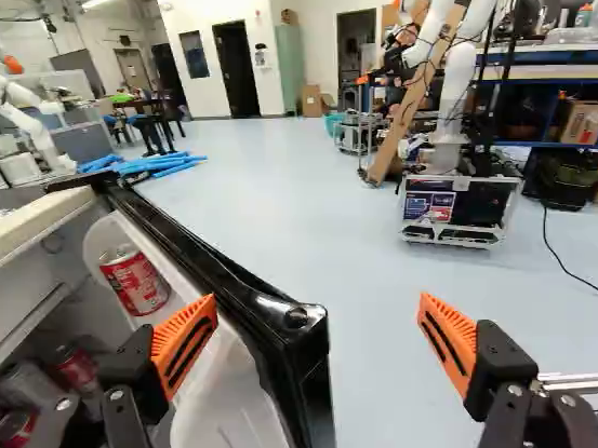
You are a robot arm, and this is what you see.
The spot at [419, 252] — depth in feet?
4.8
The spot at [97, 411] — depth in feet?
0.3
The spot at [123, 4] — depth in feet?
23.4
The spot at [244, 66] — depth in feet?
21.8
